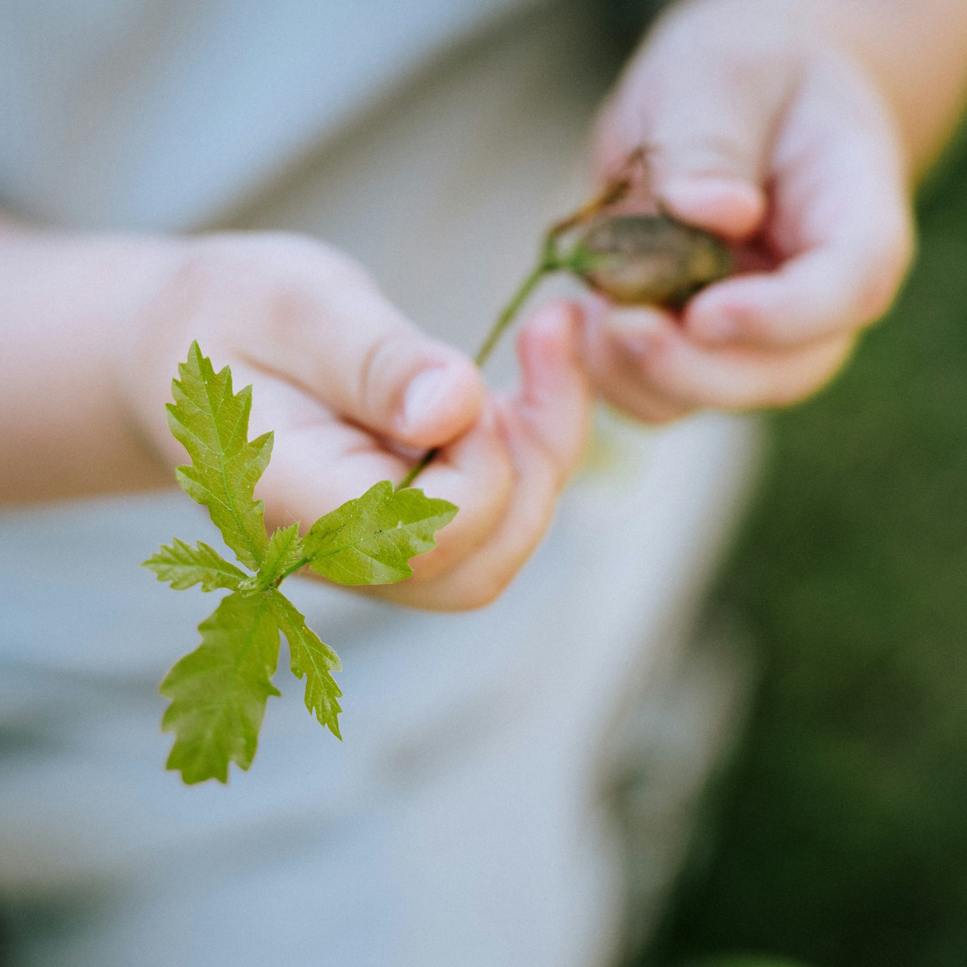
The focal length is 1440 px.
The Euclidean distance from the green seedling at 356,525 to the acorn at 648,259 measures 0.115 meters.
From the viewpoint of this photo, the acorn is 0.252 meters away.
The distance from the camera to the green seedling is 0.154 meters.
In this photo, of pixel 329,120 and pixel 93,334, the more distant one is pixel 329,120.
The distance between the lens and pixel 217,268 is 0.224 meters.
